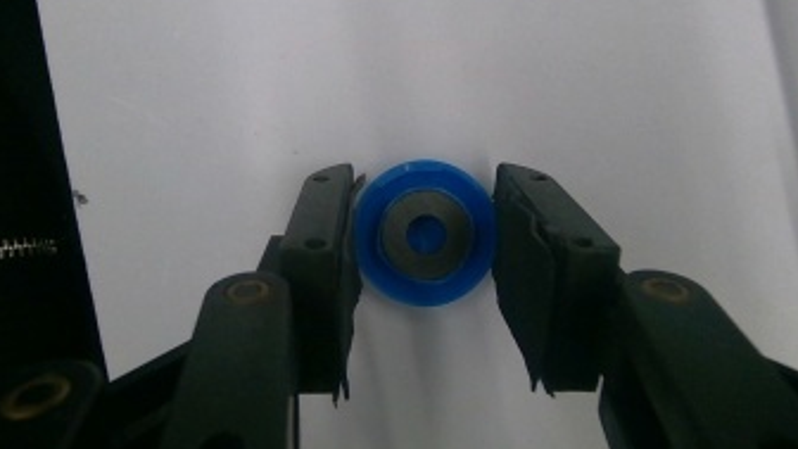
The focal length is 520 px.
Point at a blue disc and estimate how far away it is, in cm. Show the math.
Pixel: (423, 207)
Endpoints: (425, 160), (425, 305)
Size in pixels = 305 - 160 = 145 px
Actual size: about 2.7 cm
Depth = focal length * actual size / size in pixels = 520 * 2.7 / 145 = 9.7 cm
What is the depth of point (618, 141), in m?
0.111
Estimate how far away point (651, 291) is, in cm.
6.6
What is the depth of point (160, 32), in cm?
11.1
